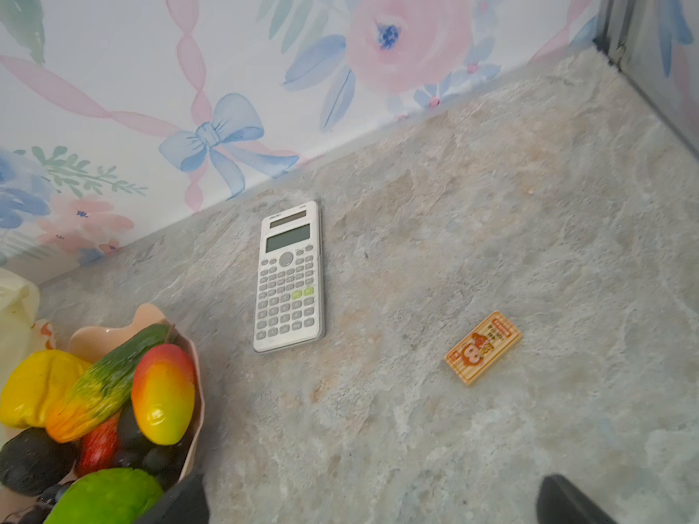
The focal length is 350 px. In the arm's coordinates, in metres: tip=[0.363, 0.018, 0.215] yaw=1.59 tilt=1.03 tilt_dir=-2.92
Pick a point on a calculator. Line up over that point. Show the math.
Calculator: at (290, 275)
Going straight down, the gripper lands at: (459, 506)
Error right in the picture ≈ -0.154 m
Error up in the picture ≈ 0.210 m
Picture right, in the arm's axes = (cos(yaw), sin(yaw)) = (cos(1.59), sin(1.59)) = (-0.019, 1.000)
Picture up, in the arm's axes = (-sin(yaw), cos(yaw)) = (-1.000, -0.019)
Move = error right · picture right + error up · picture up = -0.154 · (-0.019, 1.000) + 0.210 · (-1.000, -0.019) = (-0.207, -0.158) m
Target = tip + move = (0.363, 0.018) + (-0.207, -0.158) = (0.156, -0.140) m
Distance to move = √((-0.207)² + (-0.158)²) = 0.260 m
Lined up to begin with (within 0.02 m)? 0.260 ≥ 0.02, so no
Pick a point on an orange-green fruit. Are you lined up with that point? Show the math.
Orange-green fruit: at (165, 370)
Going straight down, the gripper lands at: (459, 506)
Error right in the picture ≈ -0.213 m
Error up in the picture ≈ 0.093 m
Picture right, in the arm's axes = (cos(yaw), sin(yaw)) = (cos(1.59), sin(1.59)) = (-0.019, 1.000)
Picture up, in the arm's axes = (-sin(yaw), cos(yaw)) = (-1.000, -0.019)
Move = error right · picture right + error up · picture up = -0.213 · (-0.019, 1.000) + 0.093 · (-1.000, -0.019) = (-0.089, -0.215) m
Target = tip + move = (0.363, 0.018) + (-0.089, -0.215) = (0.274, -0.197) m
Distance to move = √((-0.089)² + (-0.215)²) = 0.233 m
Lined up (within 0.02 m)? 0.233 ≥ 0.02, so no
